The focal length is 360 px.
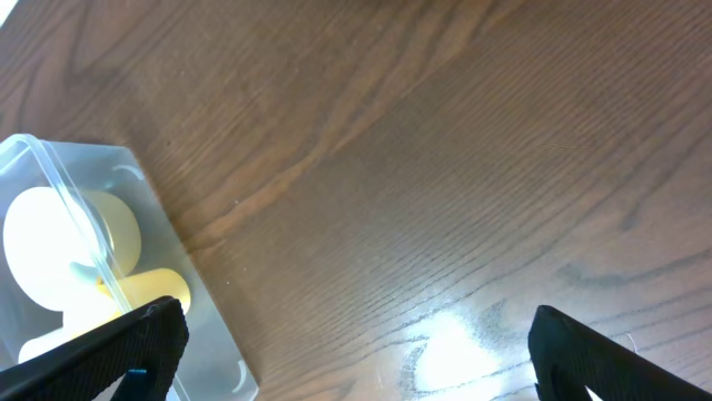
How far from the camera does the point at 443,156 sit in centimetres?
29.1

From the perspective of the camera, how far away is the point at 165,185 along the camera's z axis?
0.37m

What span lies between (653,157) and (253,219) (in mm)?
326

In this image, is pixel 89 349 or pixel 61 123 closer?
pixel 89 349

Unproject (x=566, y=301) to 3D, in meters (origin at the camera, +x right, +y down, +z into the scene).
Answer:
(0.169, 0.080, 0.282)

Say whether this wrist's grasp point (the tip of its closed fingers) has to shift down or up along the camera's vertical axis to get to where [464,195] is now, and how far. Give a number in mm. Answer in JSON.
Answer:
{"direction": "up", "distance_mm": 38}

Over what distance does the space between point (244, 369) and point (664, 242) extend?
38.8 cm

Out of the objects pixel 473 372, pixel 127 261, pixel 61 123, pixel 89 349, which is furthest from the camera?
pixel 61 123

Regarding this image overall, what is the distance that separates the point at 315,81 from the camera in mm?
310

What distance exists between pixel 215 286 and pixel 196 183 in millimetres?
108

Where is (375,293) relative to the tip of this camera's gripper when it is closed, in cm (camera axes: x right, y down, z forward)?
(2.1, 5.0, 23.1)

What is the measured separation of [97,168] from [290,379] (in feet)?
0.93

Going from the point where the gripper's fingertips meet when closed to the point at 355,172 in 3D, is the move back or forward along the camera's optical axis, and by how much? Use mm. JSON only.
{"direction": "forward", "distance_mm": 218}

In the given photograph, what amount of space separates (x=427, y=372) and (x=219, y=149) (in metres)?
0.28

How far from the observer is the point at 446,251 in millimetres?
302

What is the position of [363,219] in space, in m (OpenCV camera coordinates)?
(0.009, 0.018, 0.317)

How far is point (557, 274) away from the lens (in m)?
0.28

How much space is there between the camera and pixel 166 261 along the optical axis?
36.3 cm

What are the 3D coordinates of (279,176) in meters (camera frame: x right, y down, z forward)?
(-0.067, -0.021, 0.333)

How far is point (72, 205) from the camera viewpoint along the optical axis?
0.917 feet

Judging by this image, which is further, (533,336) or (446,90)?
(446,90)

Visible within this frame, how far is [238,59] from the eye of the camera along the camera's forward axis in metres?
0.33

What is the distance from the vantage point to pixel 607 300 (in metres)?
0.27

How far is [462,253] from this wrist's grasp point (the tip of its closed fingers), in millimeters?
224

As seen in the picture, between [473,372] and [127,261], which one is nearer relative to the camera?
[473,372]

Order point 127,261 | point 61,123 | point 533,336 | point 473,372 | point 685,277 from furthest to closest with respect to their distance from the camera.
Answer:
1. point 61,123
2. point 127,261
3. point 473,372
4. point 685,277
5. point 533,336
